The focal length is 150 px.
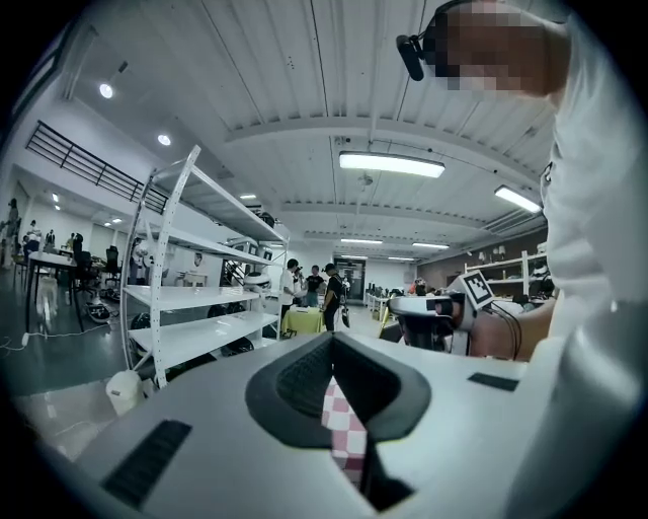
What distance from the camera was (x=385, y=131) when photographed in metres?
1.177

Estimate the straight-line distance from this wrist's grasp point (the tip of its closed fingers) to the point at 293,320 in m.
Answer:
2.738

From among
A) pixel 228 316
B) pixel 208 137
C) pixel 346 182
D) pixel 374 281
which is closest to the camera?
pixel 208 137

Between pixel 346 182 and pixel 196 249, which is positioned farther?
pixel 346 182

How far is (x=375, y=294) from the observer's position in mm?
5075

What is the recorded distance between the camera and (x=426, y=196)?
243.0 centimetres

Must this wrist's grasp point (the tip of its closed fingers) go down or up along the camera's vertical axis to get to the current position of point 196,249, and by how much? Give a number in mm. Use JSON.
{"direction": "up", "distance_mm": 148}

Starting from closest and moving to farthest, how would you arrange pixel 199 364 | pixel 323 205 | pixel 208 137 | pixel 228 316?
pixel 199 364, pixel 208 137, pixel 228 316, pixel 323 205

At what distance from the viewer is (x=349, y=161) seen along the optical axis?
148.4 cm

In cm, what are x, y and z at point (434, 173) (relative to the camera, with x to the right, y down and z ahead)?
(123.5, -97.9, 141.5)

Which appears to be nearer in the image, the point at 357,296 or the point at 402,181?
the point at 402,181

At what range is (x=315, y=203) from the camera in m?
3.201

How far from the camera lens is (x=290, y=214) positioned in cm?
359.0

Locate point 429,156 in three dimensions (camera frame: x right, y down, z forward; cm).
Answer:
(132.9, -133.0, 155.0)

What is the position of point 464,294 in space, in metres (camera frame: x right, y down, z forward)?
(0.223, 0.058, 0.197)

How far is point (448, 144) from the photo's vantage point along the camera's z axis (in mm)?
1120

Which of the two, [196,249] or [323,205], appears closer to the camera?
[196,249]

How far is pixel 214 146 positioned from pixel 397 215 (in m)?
3.313

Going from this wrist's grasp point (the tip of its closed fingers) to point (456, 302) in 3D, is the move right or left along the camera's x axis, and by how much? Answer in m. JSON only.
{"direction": "right", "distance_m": 0.204}

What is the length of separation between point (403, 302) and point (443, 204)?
11.224ft

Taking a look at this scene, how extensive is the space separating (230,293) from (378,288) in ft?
15.045

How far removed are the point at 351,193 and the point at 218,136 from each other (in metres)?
2.276

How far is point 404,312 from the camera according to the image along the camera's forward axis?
22.9 cm

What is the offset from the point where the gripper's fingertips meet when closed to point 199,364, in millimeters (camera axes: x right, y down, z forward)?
(-1132, 879, 844)

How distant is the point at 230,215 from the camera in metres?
1.480

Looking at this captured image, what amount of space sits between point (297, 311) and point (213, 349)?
173.3cm

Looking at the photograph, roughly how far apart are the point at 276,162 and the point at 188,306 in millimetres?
2152
